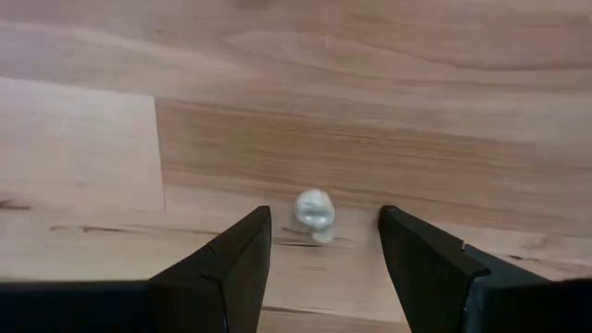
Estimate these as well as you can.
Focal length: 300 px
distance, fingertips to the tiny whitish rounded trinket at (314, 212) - 0.8 cm
